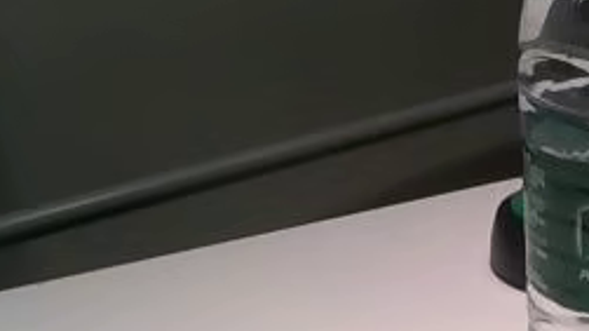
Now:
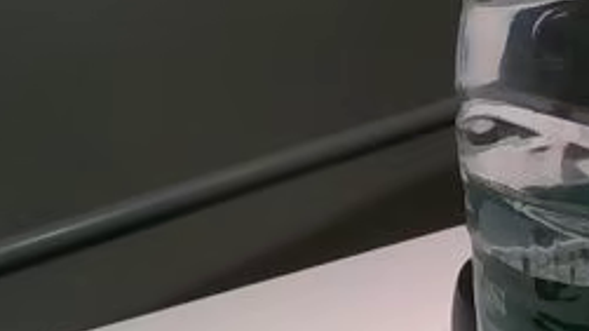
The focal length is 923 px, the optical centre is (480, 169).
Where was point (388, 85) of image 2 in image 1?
[424, 77]
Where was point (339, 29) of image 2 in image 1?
[383, 25]
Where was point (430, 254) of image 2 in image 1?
[476, 200]
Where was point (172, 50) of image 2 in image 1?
[238, 37]
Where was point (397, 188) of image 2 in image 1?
[428, 172]
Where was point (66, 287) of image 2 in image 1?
[135, 243]
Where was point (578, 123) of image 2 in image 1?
out of view
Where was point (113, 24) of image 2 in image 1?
[190, 12]
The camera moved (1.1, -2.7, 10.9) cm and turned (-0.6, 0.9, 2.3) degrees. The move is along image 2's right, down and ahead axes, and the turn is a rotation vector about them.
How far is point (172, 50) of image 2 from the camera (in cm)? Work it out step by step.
In image 1: (238, 37)
Lens distortion: small
Without the rotation = (238, 37) rotated by (0.6, -0.9, -2.3) degrees = (217, 37)
Disparity in x = 217 − 172 = 45 px
Pixels from centre = 217 − 480 = -263 px
Depth = (focal length × move right − pixels from centre × move ahead) / disparity = (923 × 1.1 − (-263) × 10.9) / 45 = (1015.3 − (-2866.7)) / 45 = 3882 / 45 = 86.3 cm
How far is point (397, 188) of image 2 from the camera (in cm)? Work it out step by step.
In image 1: (428, 172)
Lens distortion: small
Without the rotation = (428, 172) rotated by (0.6, -0.9, -2.3) degrees = (413, 165)
Disparity in y = 165 − 188 = -23 px
Pixels from centre = 165 − 169 = -4 px
Depth = (focal length × move down − pixels from centre × move ahead) / disparity = (923 × (-2.7) − (-4) × 10.9) / (-23) = (-2492.1 − (-43.6)) / (-23) = -2448.5 / (-23) = 106.5 cm
